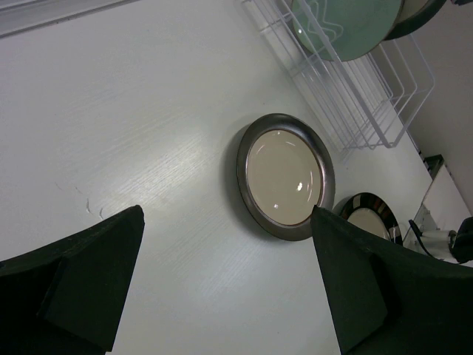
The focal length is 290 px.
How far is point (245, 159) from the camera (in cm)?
45.7
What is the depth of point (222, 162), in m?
0.461
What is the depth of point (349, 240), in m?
0.099
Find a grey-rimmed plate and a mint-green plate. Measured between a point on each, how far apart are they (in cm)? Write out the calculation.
Grey-rimmed plate: at (288, 125), depth: about 52.2 cm
Mint-green plate: at (355, 25), depth: about 55.1 cm
Offset across the image: about 24.0 cm
Depth offset = 55.1 - 52.2 = 2.9 cm
Distance = sqrt(offset across the image^2 + depth offset^2) = sqrt(24.0^2 + 2.9^2) = 24.2 cm
